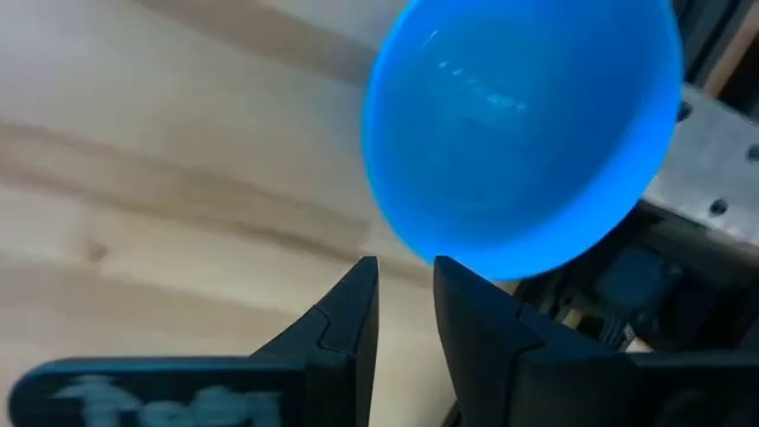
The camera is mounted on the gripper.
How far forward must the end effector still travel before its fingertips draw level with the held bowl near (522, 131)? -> around 83 mm
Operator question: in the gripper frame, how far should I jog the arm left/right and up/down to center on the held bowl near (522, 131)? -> 55 mm right / 28 mm up
